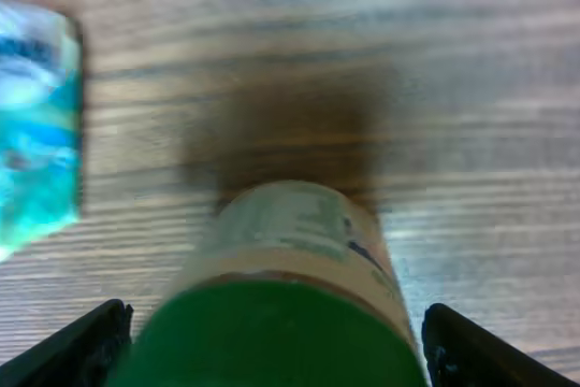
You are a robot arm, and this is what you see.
How much should the end effector move right or left, up or down, and forward or back to get to the teal packet? In metres, please.
left: 0.071 m, up: 0.067 m and forward: 0.025 m
Would you say the end effector should go up or down, in its camera view, to point directly at the green-lidded jar?
up
